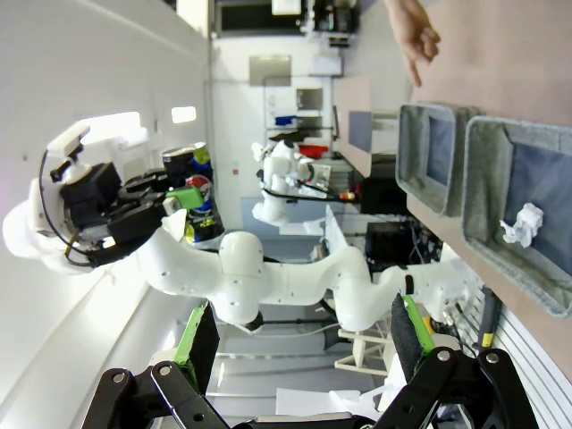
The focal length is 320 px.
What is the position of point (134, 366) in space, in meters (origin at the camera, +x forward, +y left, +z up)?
(2.587, 1.377, -1.307)

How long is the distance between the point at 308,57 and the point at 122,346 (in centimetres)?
571.9

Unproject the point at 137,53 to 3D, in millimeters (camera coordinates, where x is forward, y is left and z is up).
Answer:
(2833, 1529, 1760)

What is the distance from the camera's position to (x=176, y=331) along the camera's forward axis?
379.7 centimetres

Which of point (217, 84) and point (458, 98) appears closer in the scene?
point (458, 98)

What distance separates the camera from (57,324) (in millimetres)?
1636

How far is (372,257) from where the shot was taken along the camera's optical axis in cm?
292.0

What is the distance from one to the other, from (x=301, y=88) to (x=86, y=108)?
4645mm

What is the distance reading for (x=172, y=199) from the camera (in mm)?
333

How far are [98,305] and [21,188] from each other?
1106 mm

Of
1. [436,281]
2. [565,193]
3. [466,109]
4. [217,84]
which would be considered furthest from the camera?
[217,84]

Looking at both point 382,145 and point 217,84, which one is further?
point 217,84

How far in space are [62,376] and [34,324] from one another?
418mm

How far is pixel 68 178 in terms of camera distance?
0.34m

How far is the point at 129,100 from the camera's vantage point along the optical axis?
2.77 meters

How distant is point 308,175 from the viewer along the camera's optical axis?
2.12 meters

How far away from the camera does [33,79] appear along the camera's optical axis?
1405 mm

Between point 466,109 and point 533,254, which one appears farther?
point 466,109

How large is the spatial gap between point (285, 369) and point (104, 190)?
356.7 cm

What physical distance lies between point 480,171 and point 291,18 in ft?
21.07

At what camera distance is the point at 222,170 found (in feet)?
21.00

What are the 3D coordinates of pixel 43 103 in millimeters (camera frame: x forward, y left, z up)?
(1539, 1500, 747)

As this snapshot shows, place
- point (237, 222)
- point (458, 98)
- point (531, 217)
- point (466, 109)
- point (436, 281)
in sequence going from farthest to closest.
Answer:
point (237, 222), point (436, 281), point (458, 98), point (466, 109), point (531, 217)
